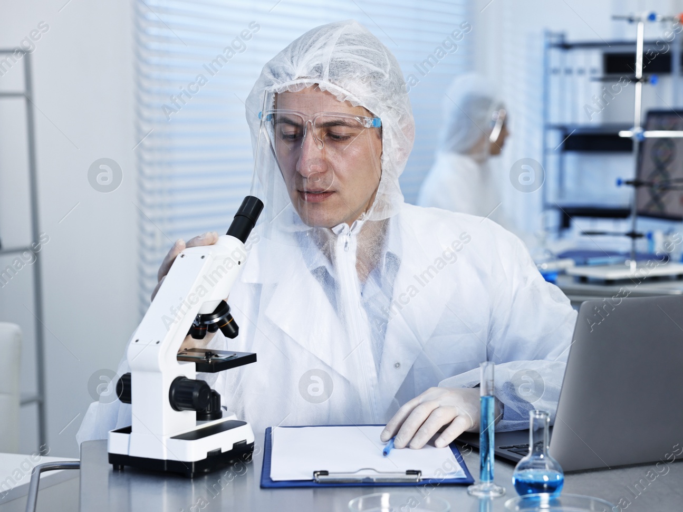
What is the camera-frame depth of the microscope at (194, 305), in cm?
96.1
